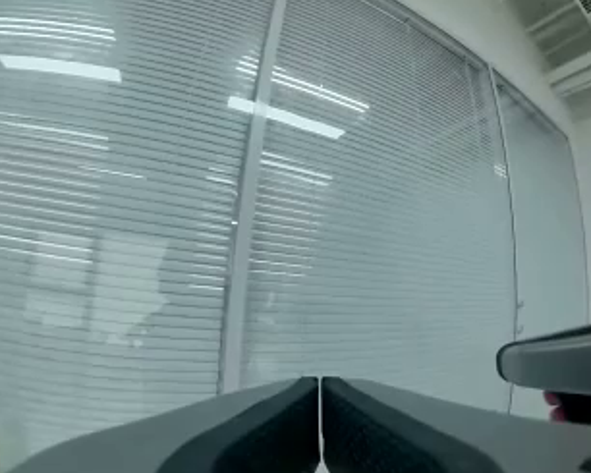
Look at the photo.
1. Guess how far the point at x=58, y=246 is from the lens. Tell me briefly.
About 48.6 cm from the camera.
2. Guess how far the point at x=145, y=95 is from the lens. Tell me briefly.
About 58.6 cm from the camera.
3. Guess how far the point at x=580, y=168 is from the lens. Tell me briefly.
About 155.3 cm from the camera.
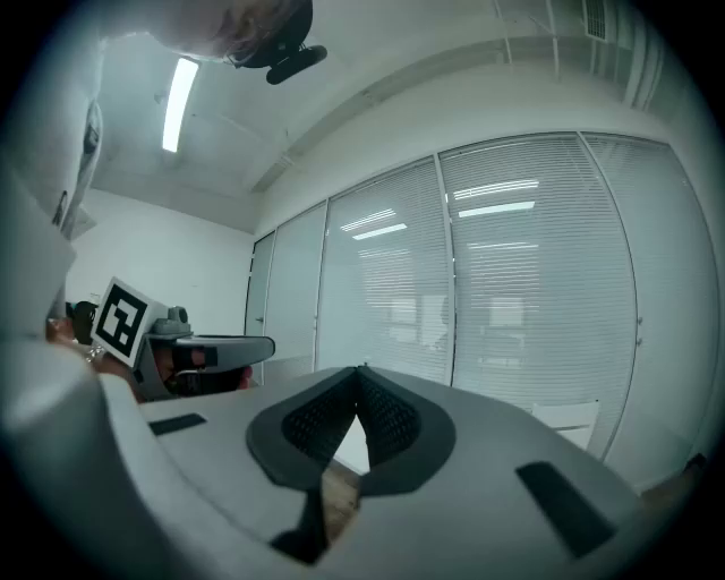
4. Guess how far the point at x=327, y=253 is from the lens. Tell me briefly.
About 155.2 cm from the camera.
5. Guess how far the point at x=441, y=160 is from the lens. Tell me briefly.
About 103.6 cm from the camera.
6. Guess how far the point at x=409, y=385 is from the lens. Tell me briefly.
About 7.7 cm from the camera.
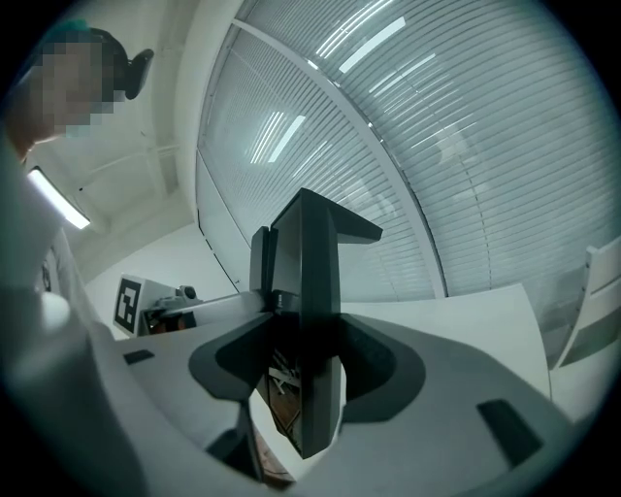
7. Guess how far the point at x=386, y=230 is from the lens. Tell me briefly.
About 43.4 cm from the camera.
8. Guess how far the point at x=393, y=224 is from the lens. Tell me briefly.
About 41.1 cm from the camera.
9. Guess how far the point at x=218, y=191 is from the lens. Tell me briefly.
About 112.0 cm from the camera.
